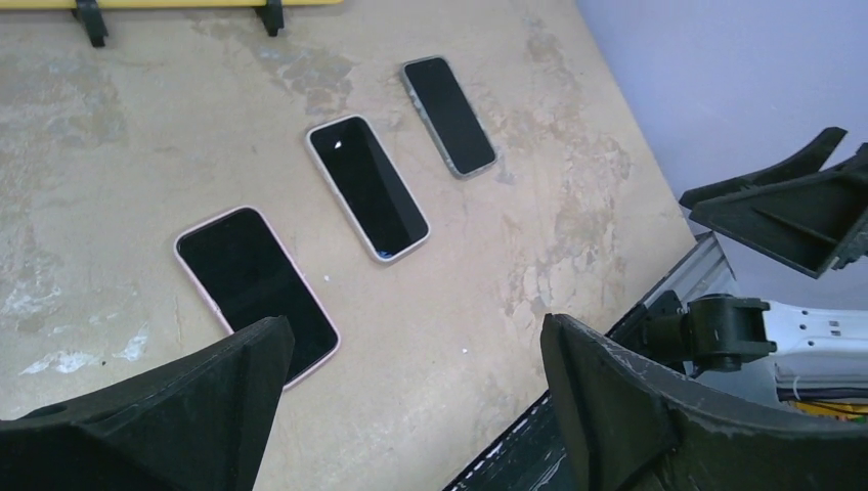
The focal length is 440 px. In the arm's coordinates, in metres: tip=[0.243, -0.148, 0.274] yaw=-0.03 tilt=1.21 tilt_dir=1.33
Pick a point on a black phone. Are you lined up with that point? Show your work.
Black phone: pixel (233, 256)
Going straight down, the gripper lands at: (271, 365)
Gap right in the image: about -0.042 m
Gap up in the image: about 0.087 m
Image right, in the arm's axes = (cos(yaw), sin(yaw)) = (cos(-0.03), sin(-0.03)) = (1.000, -0.030)
Image up, in the arm's axes = (-sin(yaw), cos(yaw)) = (0.030, 1.000)
Move = gap right * image right + gap up * image up = -0.042 * (1.000, -0.030) + 0.087 * (0.030, 1.000) = (-0.039, 0.088) m
Target = tip + move = (0.243, -0.148) + (-0.039, 0.088) = (0.204, -0.060) m
Length of the move = sqrt((-0.039)^2 + 0.088^2) = 0.096 m
Lined up (within 0.02 m)? 0.096 >= 0.02, so no
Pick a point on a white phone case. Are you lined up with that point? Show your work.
White phone case: pixel (203, 292)
Going straight down, the gripper lands at: (271, 365)
Gap right in the image: about -0.060 m
Gap up in the image: about 0.054 m
Image right, in the arm's axes = (cos(yaw), sin(yaw)) = (cos(-0.03), sin(-0.03)) = (1.000, -0.030)
Image up, in the arm's axes = (-sin(yaw), cos(yaw)) = (0.030, 1.000)
Move = gap right * image right + gap up * image up = -0.060 * (1.000, -0.030) + 0.054 * (0.030, 1.000) = (-0.058, 0.056) m
Target = tip + move = (0.243, -0.148) + (-0.058, 0.056) = (0.185, -0.092) m
Length of the move = sqrt((-0.058)^2 + 0.056^2) = 0.081 m
Lined up (within 0.02 m)? 0.081 >= 0.02, so no
